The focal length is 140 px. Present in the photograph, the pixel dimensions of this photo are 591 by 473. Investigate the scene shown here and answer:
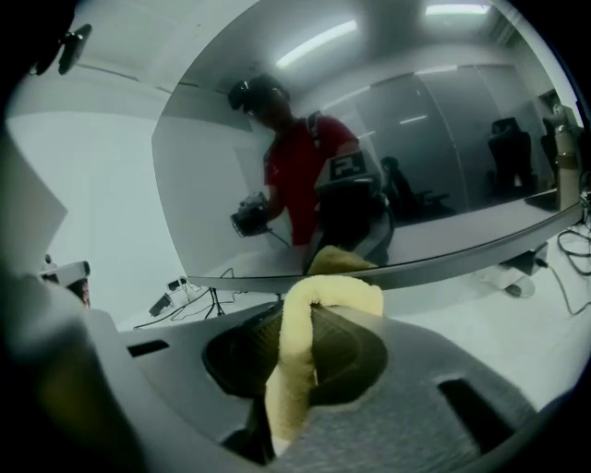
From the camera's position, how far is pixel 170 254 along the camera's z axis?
0.91m

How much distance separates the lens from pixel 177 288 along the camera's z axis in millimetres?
496

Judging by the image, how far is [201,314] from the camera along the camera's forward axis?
338 millimetres

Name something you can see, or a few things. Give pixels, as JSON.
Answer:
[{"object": "yellow cloth", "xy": [307, 345]}]

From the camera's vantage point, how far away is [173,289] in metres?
0.48
